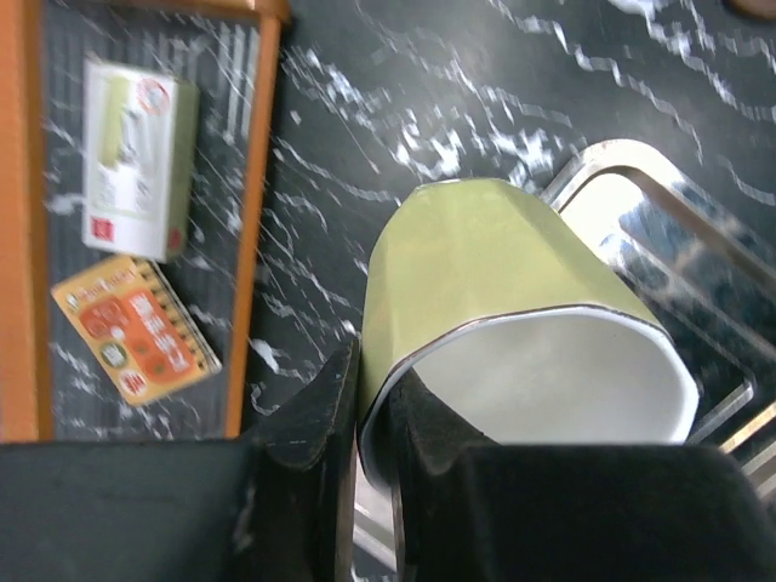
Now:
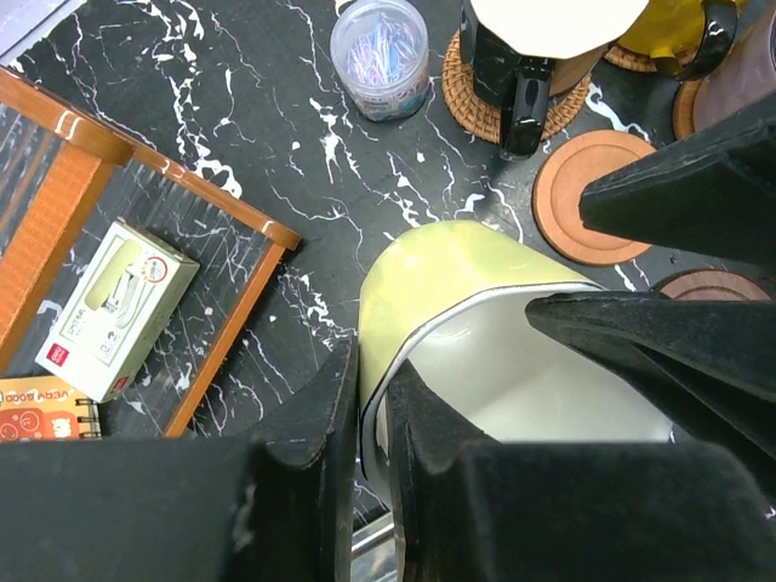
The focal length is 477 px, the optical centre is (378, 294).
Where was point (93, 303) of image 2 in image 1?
[111, 163]
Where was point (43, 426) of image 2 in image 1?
[125, 311]
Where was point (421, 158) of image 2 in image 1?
out of view
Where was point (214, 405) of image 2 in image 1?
[274, 233]
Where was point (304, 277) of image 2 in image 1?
[309, 52]
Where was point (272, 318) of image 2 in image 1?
[294, 114]
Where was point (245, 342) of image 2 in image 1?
[278, 154]
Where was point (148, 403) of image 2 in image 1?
[210, 255]
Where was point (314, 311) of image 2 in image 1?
[334, 87]
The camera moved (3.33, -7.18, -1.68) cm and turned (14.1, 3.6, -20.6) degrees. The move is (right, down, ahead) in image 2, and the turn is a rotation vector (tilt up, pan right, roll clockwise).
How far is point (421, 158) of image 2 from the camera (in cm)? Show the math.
Same point in image 1: out of view, so can't triangulate
Estimated depth ≈ 33.3 cm
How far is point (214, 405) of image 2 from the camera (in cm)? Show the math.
Same point in image 1: (274, 233)
Lens distortion: small
Corrected for the turn = (274, 233) rotated by (-14.1, -3.6, 20.6) degrees = (251, 310)
Parallax in y = 310 - 405 = -95 px
Pixels from centre = 310 - 294 = 16 px
Depth = (focal length · move down - pixels from centre · move ahead) / parallax = (477 · (-7.18) - 16 · (-1.68)) / (-95) = (-3424.86 - (-26.88)) / (-95) = -3397.98 / (-95) = 35.8 cm
